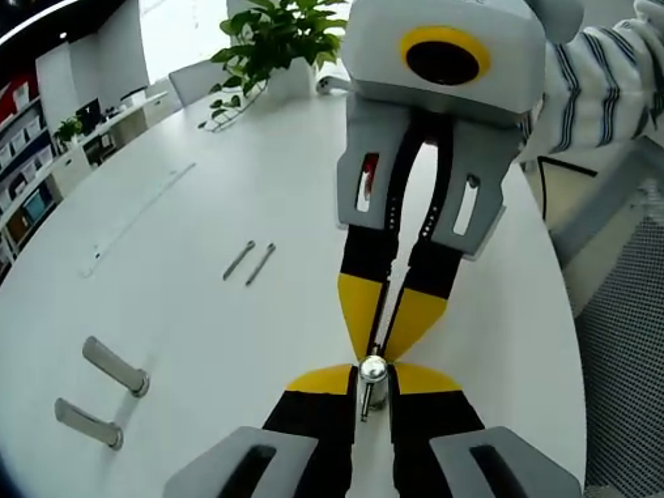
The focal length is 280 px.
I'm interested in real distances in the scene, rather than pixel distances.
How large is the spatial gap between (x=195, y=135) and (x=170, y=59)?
327.4cm

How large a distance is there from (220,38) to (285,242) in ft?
10.344

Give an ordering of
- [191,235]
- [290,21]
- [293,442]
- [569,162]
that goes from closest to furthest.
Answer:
1. [293,442]
2. [191,235]
3. [290,21]
4. [569,162]

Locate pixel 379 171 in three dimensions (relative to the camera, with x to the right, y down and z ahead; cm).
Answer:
(2.1, -3.4, 11.7)

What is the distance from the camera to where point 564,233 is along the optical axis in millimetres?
225

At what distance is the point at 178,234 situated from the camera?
0.313 metres

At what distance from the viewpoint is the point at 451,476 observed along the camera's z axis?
41 mm

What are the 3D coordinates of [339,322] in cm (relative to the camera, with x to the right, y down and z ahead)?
(0.5, 5.6, 20.7)

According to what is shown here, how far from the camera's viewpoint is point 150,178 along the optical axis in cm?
46.6

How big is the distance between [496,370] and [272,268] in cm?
20.7

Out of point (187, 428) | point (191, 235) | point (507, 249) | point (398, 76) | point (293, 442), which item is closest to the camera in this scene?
point (293, 442)

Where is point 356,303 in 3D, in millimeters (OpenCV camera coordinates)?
(11, 25, 126)

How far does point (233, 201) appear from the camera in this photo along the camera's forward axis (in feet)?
1.140

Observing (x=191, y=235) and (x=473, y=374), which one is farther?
(x=191, y=235)

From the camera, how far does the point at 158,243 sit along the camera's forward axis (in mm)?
306

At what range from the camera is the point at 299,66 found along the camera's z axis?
2.211 feet

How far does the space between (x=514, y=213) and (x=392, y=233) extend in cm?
24.1

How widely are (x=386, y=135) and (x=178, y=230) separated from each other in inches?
11.98

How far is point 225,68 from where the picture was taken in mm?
563

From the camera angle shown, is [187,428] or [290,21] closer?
[187,428]

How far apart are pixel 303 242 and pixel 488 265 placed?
17.9cm

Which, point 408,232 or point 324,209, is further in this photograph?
point 324,209

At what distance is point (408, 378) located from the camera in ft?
0.305
